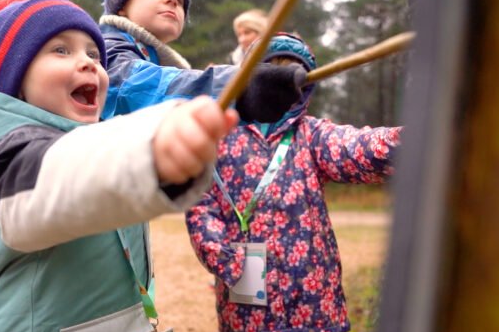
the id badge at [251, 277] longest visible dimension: 0.13 metres
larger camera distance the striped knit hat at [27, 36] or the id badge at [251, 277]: The id badge
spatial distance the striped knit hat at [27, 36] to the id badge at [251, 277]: 0.71 metres
